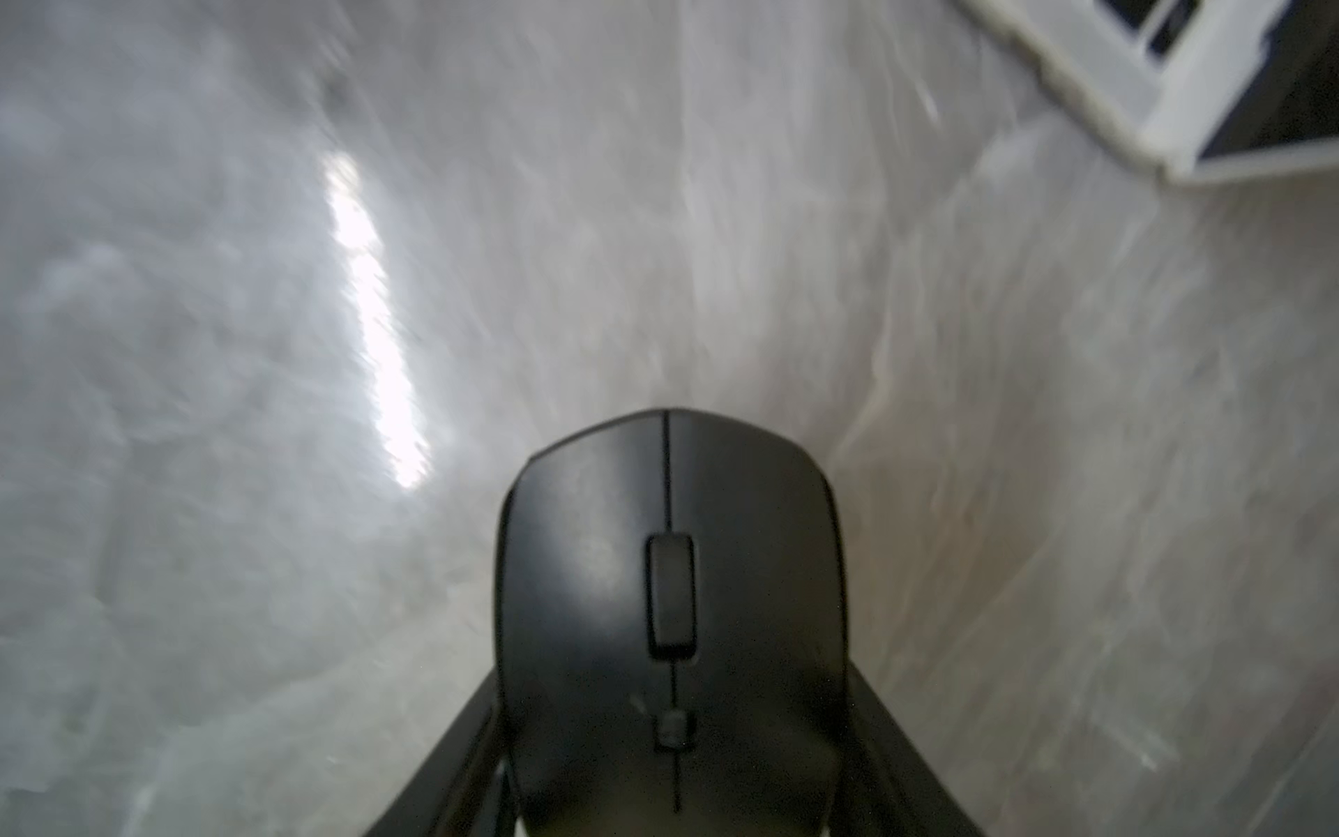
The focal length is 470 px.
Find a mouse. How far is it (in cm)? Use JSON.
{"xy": [671, 582], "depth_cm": 6.9}
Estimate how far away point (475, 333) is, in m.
0.12
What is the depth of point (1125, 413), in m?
0.14
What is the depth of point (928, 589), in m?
0.15
